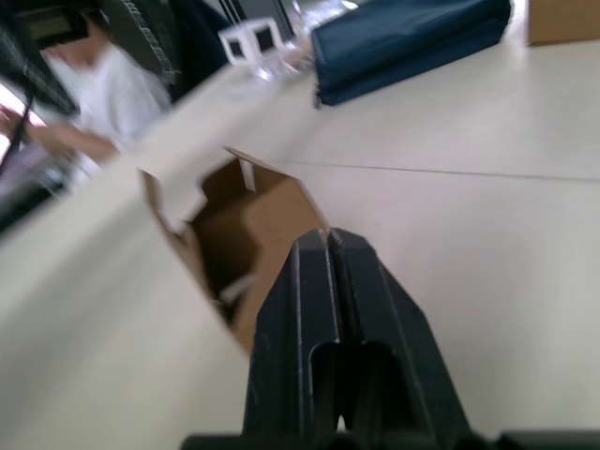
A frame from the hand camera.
the spot at pixel [374, 57] distance from viewpoint: 0.42 meters
the spot at pixel [307, 112] distance from viewpoint: 0.49 meters
the spot at pixel [298, 244] distance from viewpoint: 0.08 meters
the spot at pixel [394, 303] distance from viewpoint: 0.07 meters
the spot at pixel [427, 31] distance from viewpoint: 0.41 meters
the spot at pixel [412, 328] distance from viewpoint: 0.06 meters
